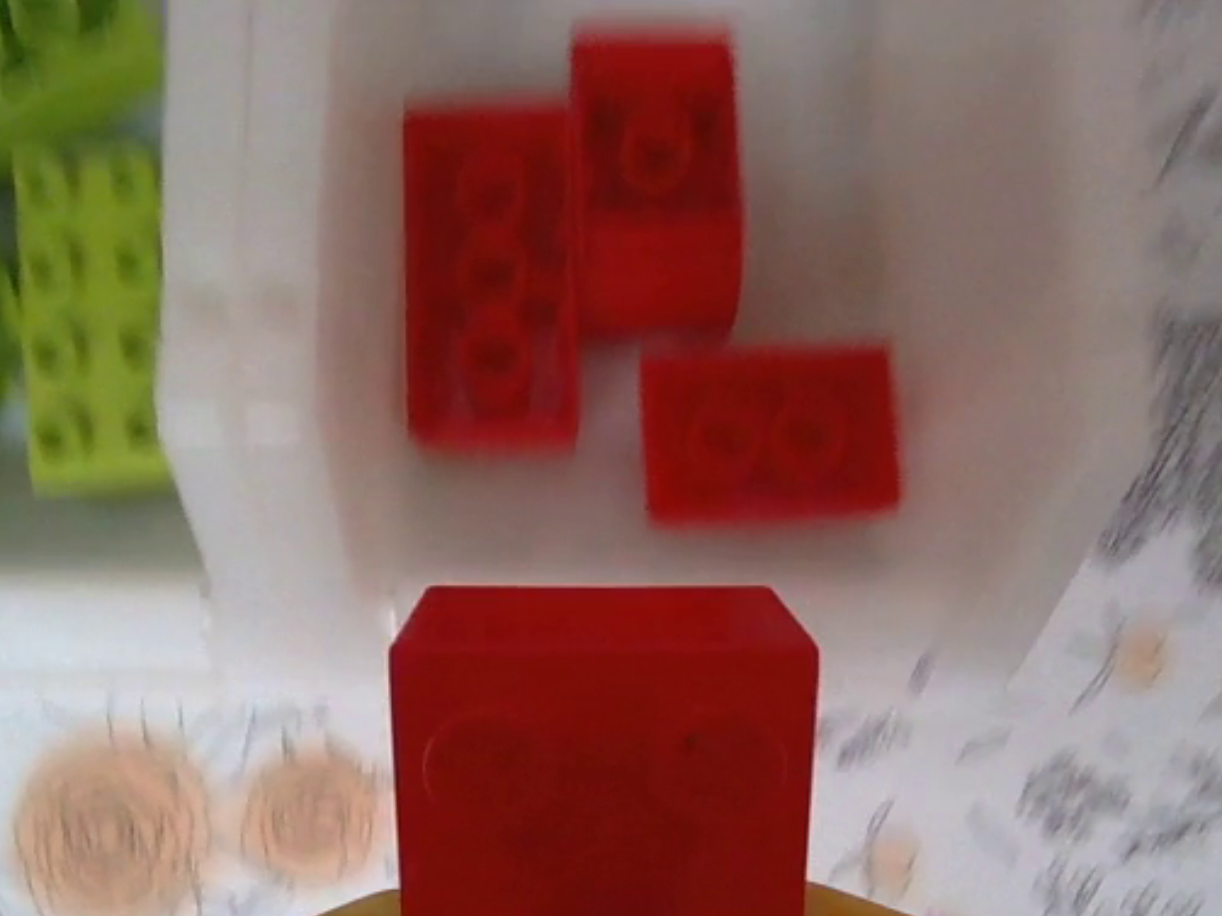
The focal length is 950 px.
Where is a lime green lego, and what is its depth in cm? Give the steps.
Location: (86, 207)
Edge pixels: (86, 155), (97, 495)
Size in the image = √((97 − 86)² + (495 − 155)²) = 340 px
True size ≈ 6.5 cm
Distance from the camera = focal length × true size ÷ size in the image = 950 × 6.5 ÷ 340 = 18.2 cm
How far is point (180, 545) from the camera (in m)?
0.196
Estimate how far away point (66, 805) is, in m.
0.195
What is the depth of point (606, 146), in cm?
18.1
